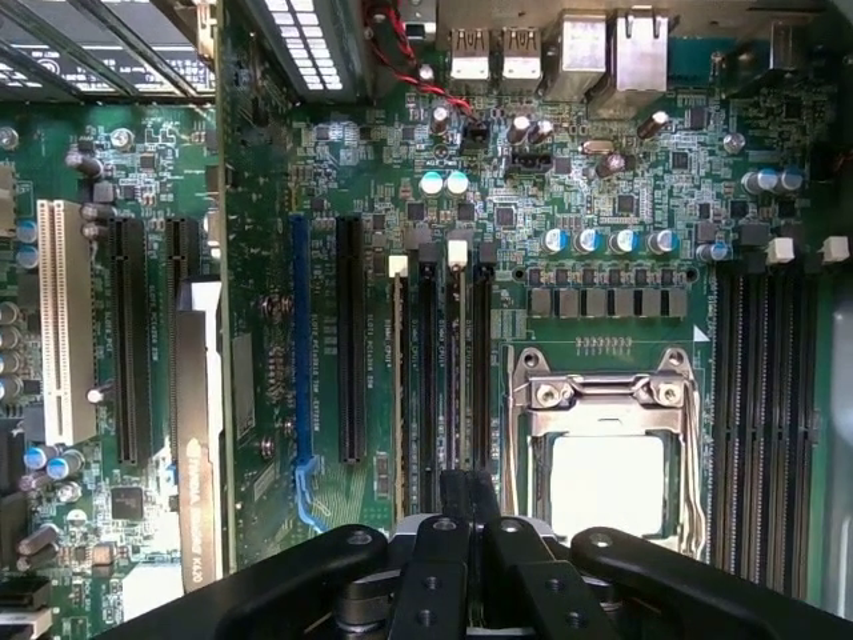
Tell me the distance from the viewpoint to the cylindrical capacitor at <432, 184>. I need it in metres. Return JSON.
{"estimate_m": 0.188}
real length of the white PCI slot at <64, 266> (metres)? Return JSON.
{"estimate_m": 0.084}
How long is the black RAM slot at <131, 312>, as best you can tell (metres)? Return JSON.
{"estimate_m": 0.088}
